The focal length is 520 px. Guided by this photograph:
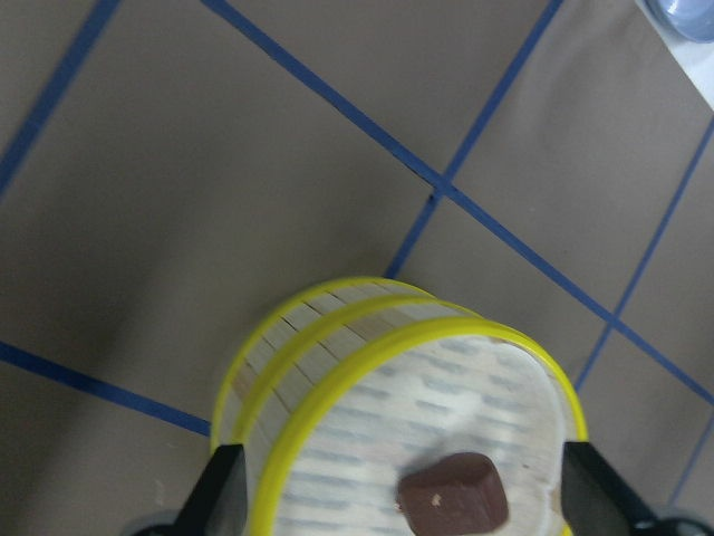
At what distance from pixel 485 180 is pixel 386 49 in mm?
128

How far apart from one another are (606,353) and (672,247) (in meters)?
0.129

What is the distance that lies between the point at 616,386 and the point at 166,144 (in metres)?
0.474

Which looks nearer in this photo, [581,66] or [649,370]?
[581,66]

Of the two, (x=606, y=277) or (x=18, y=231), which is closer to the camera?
(x=18, y=231)

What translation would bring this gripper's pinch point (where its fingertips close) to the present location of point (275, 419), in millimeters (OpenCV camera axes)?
(-57, 20, 106)

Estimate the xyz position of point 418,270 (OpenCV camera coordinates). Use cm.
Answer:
(4.4, 0.3, 40.2)

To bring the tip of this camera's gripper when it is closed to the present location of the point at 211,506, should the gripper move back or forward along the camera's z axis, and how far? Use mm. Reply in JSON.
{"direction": "back", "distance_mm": 46}

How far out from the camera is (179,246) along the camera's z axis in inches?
12.82

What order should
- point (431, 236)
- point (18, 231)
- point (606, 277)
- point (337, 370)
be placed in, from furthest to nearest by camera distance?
point (606, 277), point (431, 236), point (18, 231), point (337, 370)

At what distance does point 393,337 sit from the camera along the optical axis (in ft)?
0.869

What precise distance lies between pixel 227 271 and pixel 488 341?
17.2 centimetres

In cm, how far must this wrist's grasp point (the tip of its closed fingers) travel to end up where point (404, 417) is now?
15.8

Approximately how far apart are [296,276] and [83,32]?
0.625 ft

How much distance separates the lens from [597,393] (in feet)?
1.684

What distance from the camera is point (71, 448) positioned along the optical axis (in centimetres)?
32.0

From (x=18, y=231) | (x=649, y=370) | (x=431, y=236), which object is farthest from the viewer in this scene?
(x=649, y=370)

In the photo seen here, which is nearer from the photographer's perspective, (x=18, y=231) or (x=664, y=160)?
(x=18, y=231)

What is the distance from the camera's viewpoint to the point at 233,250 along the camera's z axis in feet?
1.118

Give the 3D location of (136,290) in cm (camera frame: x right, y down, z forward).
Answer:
(-14.0, 1.5, 32.0)

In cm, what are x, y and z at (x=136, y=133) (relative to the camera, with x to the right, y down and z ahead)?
(-13.3, -7.9, 30.5)

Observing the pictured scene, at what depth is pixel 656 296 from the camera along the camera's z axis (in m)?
0.526

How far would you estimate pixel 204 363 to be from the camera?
345 mm

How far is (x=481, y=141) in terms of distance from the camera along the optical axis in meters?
0.406

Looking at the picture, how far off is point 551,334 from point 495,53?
0.818 feet

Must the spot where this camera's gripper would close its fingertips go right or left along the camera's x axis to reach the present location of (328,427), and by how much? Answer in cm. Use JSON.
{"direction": "left", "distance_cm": 3.1}

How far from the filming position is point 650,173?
1.616 feet
